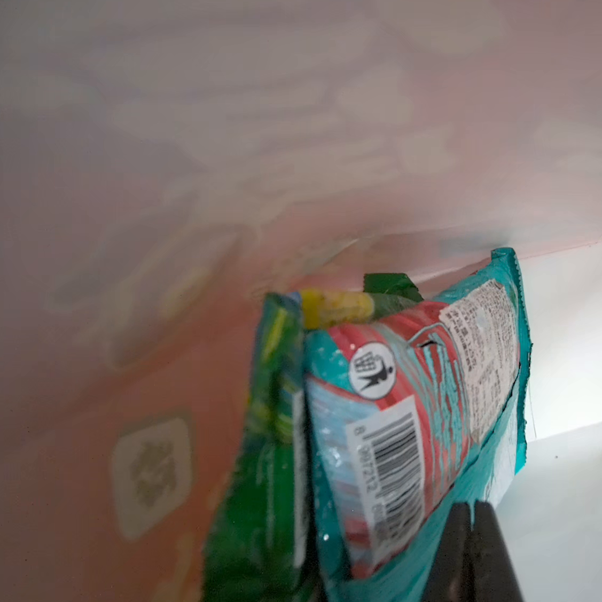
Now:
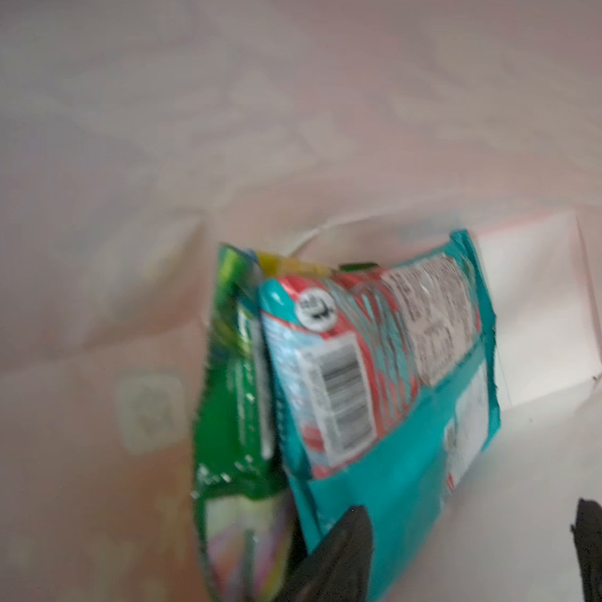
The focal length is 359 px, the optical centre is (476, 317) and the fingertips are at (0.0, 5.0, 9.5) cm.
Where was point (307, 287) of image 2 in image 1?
[365, 342]
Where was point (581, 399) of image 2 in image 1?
out of view
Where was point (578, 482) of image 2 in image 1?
out of view
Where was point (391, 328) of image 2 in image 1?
[449, 384]
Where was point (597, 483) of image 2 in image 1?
out of view
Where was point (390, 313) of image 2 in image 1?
[449, 364]
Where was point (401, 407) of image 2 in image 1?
[450, 475]
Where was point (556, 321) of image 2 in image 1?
[593, 352]
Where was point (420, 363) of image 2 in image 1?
[472, 419]
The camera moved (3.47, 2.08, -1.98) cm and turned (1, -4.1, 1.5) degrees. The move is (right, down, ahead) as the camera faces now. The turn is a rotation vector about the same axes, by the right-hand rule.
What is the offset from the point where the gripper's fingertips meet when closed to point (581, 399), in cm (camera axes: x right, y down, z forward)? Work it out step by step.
Match in image 1: out of view, so can't triangulate
Estimated depth ~ 24.0 cm
Right of the camera ~ 7.0 cm
Down from the camera ~ 5.1 cm
Offset = (right, down, depth) - fingertips = (7.0, 5.1, 24.0) - (0.0, 5.0, 9.5) = (7.0, 0.1, 14.5) cm
Between the fingers? no
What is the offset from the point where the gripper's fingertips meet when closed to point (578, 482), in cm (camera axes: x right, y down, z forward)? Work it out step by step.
Match in image 1: out of view, so can't triangulate
Estimated depth ~ 21.4 cm
Right of the camera ~ 6.1 cm
Down from the camera ~ 9.2 cm
Offset = (right, down, depth) - fingertips = (6.1, 9.2, 21.4) - (0.0, 5.0, 9.5) = (6.1, 4.2, 11.9) cm
Between the fingers? no
